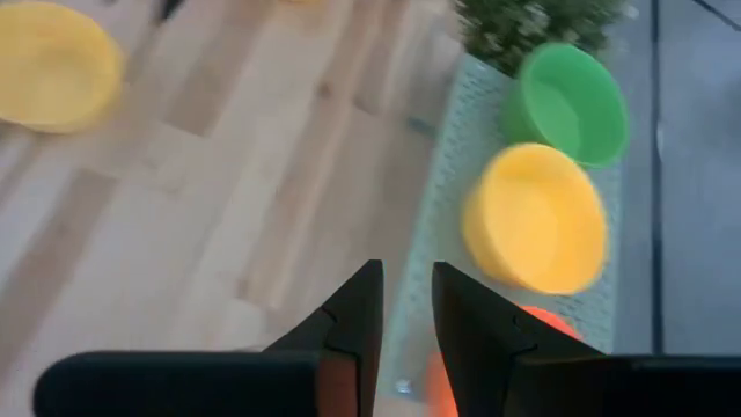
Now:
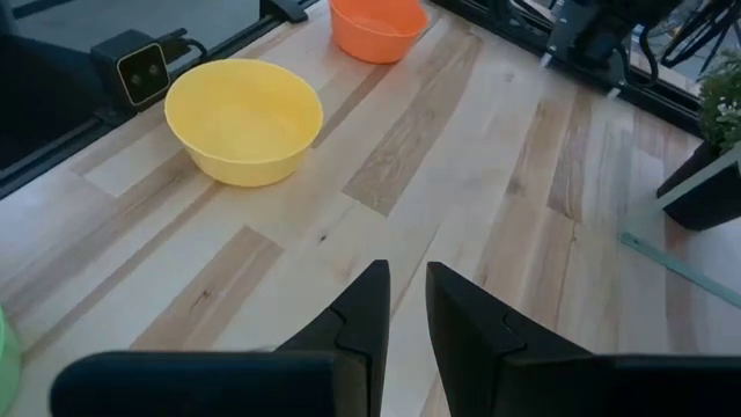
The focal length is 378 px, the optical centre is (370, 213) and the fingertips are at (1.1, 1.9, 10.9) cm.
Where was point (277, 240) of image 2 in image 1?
[110, 174]
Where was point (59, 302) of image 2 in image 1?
out of view
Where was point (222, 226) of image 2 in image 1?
[56, 170]
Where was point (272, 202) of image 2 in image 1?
[98, 141]
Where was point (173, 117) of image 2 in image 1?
out of view
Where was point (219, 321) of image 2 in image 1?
[77, 245]
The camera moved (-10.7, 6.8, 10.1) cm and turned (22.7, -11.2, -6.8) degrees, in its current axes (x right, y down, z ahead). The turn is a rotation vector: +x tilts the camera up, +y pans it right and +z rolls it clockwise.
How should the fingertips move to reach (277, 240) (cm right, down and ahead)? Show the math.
In image 1: (110, 174)
Lens distortion: small
With the camera's turn undone = (110, 174) rotated by (-22.7, 11.2, 6.8) degrees = (200, 299)
Shift in x = 200 - 277 = -77 px
Pixels from centre = 200 - 370 = -170 px
Depth = (focal length * move right - pixels from centre * move ahead) / shift = (378 * (-10.7) - (-170) * 10.1) / (-77) = (-4044.6 - (-1717)) / (-77) = -2327.6 / (-77) = 30.2 cm
Right of the camera = (x - centre x) * depth / focal length = (277 - 370) * 30.2 / 378 = -7.4 cm
Down from the camera = (y - centre y) * depth / focal length = (240 - 213) * 30.2 / 378 = 2.2 cm
Offset = (right, down, depth) - fingertips = (-7.4, 2.2, 30.2) - (1.1, 1.9, 10.9) = (-8.5, 0.3, 19.3) cm
Would the fingertips close on that exact spot? no
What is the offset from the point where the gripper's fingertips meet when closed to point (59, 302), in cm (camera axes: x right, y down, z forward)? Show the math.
In image 1: out of view, so can't triangulate
Estimated depth ≈ 23.3 cm
Right of the camera ≈ -19.4 cm
Down from the camera ≈ 5.6 cm
Offset = (right, down, depth) - fingertips = (-19.4, 5.6, 23.3) - (1.1, 1.9, 10.9) = (-20.5, 3.7, 12.4) cm
Would the fingertips close on that exact spot? no
